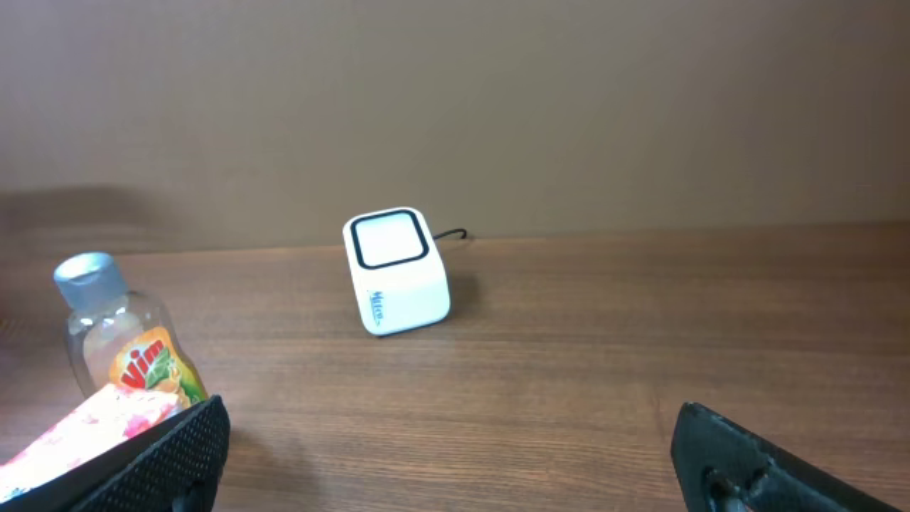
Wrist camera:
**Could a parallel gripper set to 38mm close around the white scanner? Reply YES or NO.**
NO

